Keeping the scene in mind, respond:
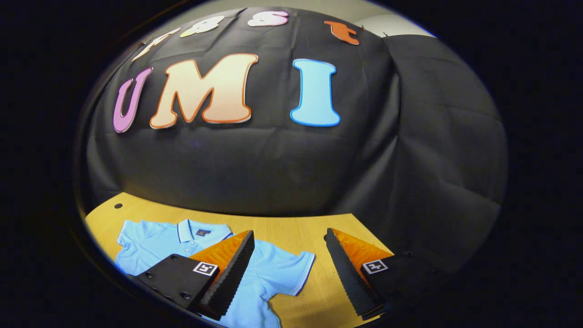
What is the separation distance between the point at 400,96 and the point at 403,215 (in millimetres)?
707

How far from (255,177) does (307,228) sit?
238 millimetres

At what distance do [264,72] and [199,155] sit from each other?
359 mm

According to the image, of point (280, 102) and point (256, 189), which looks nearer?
point (280, 102)

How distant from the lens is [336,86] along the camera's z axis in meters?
0.43

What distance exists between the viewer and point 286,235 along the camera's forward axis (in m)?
0.37

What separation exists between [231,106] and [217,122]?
0.07 metres

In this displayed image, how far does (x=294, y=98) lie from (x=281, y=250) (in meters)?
0.49

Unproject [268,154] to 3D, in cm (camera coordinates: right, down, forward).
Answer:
(-6.7, -4.4, 42.0)

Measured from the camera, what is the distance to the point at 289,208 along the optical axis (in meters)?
0.49

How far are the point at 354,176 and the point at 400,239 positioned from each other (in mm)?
533

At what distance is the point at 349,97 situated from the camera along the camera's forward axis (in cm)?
44.2

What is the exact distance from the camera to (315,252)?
11.91 inches

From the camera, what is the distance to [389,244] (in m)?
0.58

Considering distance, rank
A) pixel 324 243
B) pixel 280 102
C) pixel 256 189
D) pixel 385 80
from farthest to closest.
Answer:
pixel 385 80, pixel 256 189, pixel 280 102, pixel 324 243

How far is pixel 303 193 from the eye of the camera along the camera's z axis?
19.01 inches

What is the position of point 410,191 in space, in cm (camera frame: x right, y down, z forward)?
(56.6, 12.7, 51.4)

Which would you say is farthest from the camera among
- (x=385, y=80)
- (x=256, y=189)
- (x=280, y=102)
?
(x=385, y=80)

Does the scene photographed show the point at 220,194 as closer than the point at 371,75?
Yes

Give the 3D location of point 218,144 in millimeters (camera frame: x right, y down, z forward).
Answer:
(-211, -77, 380)

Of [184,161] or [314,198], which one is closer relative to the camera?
[184,161]

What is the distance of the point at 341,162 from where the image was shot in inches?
19.11

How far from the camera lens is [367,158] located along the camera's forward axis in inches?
20.72
